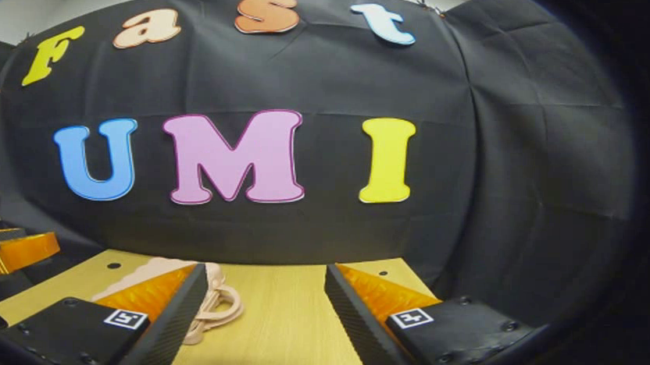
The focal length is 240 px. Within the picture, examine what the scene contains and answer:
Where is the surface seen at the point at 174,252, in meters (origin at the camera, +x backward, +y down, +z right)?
(-0.599, 0.253, -0.456)

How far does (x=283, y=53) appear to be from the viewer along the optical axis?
520 mm

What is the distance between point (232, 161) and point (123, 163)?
0.337 metres

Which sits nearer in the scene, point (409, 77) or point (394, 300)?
point (394, 300)

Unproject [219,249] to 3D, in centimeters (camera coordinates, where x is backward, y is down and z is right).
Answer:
(-62.4, 22.7, -30.4)

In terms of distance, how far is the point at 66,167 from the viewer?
388 millimetres

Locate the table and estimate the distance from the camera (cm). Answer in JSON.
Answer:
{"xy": [276, 343], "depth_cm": 38.1}

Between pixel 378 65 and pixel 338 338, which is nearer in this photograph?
pixel 338 338

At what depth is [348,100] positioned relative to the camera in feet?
1.924

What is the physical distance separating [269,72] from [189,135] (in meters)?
0.274

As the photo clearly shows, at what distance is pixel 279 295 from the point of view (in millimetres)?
548

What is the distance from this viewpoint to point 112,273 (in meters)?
0.467

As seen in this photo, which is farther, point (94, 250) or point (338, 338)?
point (94, 250)

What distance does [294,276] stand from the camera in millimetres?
644

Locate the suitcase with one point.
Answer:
(210, 300)

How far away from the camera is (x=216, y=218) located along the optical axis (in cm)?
59.3

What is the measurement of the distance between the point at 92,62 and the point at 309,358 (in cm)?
114.2

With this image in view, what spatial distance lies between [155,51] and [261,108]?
1.269ft

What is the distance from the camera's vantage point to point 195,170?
21.30 inches
